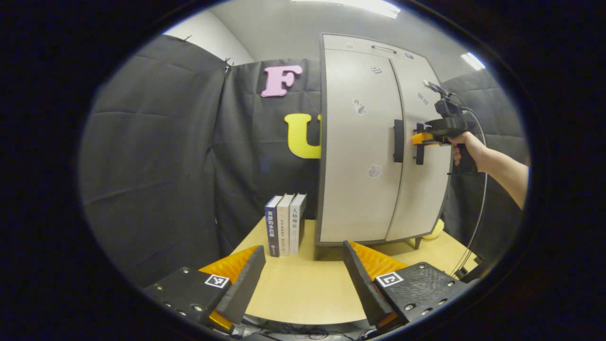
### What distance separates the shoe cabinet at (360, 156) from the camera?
The camera is separated from the shoe cabinet at (360, 156) by 46.4 centimeters.

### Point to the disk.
I can't tell, because I don't see any disk.

